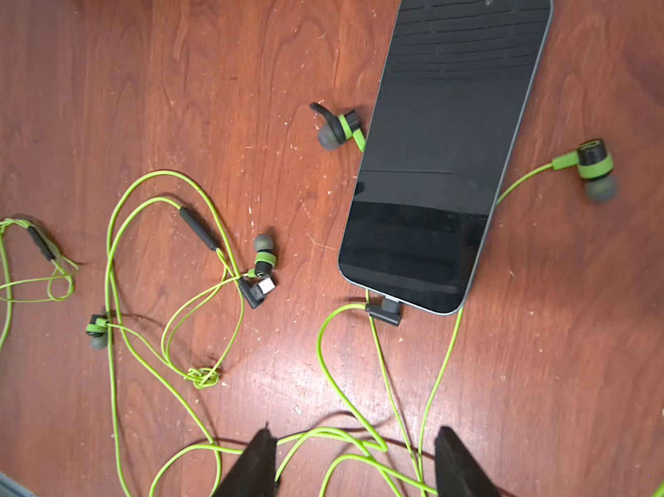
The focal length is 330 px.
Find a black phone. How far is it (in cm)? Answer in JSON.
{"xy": [470, 29], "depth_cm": 15.7}
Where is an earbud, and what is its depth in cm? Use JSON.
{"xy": [341, 128], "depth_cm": 17.6}
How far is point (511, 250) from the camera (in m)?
0.162
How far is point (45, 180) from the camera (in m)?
0.274
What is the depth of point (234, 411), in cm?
22.0
